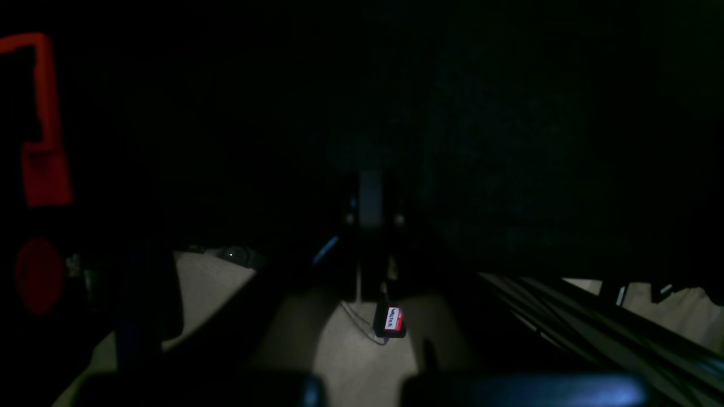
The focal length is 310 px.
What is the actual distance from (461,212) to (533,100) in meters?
0.060

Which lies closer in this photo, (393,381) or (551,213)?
(551,213)

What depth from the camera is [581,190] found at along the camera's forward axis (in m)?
0.154

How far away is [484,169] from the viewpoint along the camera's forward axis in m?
0.139

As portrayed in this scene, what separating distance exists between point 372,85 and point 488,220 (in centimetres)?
8.1

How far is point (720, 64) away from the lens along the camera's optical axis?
0.162 metres

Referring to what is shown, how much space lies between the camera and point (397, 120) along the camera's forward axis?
126mm

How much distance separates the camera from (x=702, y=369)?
24.9cm

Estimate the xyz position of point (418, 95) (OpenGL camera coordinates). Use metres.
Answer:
(0.021, 0.046, -0.126)

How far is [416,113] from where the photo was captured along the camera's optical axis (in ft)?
0.418

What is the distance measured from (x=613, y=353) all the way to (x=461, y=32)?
34.9 cm

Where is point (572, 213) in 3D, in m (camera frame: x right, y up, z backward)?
(0.104, -0.003, -0.156)

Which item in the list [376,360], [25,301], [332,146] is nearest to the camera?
[25,301]

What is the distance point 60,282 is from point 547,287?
442mm

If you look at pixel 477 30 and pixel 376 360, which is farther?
pixel 376 360

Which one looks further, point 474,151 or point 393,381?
point 393,381

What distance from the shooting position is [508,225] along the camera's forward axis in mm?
148

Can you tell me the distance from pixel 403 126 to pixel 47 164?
0.122 m

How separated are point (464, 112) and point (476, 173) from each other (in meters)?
0.028

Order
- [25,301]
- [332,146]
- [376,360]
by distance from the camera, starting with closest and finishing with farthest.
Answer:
1. [25,301]
2. [332,146]
3. [376,360]

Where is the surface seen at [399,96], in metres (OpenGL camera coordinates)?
(0.013, 0.044, -0.124)

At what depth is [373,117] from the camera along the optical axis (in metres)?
0.124

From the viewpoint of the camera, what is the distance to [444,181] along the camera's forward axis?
136mm
